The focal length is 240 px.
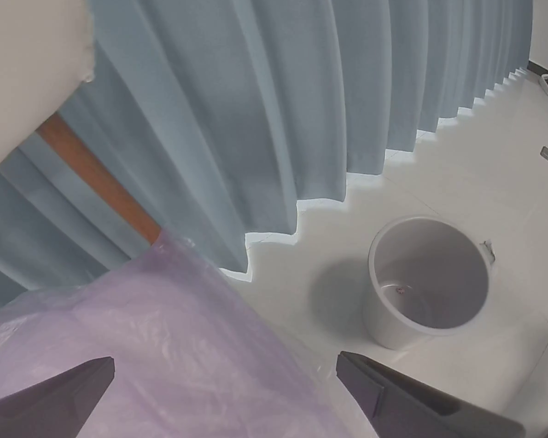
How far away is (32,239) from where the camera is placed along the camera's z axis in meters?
0.286

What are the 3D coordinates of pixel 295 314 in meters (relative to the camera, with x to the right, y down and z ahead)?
(0.065, 0.259, 0.633)

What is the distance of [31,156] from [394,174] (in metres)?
1.093

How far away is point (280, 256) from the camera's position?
766 millimetres

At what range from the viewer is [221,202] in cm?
54.2

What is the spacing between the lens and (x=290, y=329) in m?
0.607

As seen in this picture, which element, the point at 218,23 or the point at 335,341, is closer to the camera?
the point at 218,23

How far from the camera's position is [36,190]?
0.241 m

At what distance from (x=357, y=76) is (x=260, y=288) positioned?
64.3 centimetres

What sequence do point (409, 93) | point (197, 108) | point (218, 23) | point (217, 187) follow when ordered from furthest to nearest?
1. point (409, 93)
2. point (217, 187)
3. point (197, 108)
4. point (218, 23)

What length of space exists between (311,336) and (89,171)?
23.71 inches

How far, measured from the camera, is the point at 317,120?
560 millimetres

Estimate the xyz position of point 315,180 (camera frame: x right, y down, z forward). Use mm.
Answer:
(121, -111, 704)

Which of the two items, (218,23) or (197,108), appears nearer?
(218,23)

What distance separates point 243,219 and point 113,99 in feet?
1.497

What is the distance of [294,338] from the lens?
0.585 metres

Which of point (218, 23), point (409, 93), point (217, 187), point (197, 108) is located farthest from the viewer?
point (409, 93)

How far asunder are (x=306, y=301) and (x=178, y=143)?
51.9 centimetres

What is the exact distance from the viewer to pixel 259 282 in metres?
0.717

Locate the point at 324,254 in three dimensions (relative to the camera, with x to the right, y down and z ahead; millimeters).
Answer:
(159, 109, 751)

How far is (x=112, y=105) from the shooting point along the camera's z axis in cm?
26.8

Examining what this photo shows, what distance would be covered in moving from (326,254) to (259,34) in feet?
1.998

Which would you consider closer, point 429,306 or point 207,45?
point 207,45
